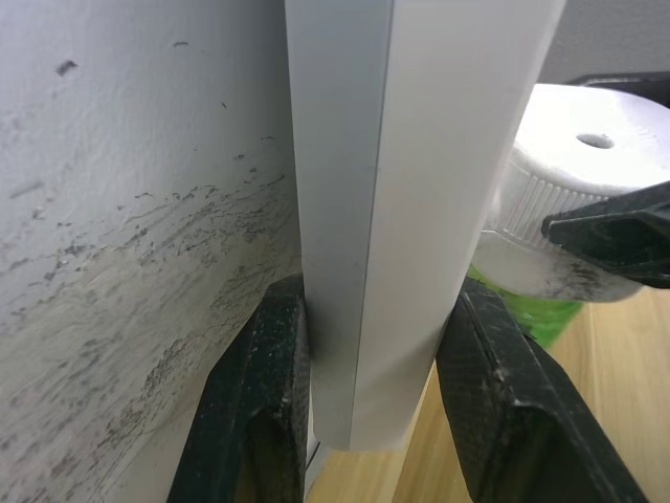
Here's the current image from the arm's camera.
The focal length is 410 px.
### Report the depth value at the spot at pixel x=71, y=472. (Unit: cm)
Around 8.3 cm.

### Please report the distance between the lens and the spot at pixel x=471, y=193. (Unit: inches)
About 2.4 in.

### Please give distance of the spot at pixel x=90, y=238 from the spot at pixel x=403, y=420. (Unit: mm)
~81 mm

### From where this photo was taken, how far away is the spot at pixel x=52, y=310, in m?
Looks like 0.065 m.

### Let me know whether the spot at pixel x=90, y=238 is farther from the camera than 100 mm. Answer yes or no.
No

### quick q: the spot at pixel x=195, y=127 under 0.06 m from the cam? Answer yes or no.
No

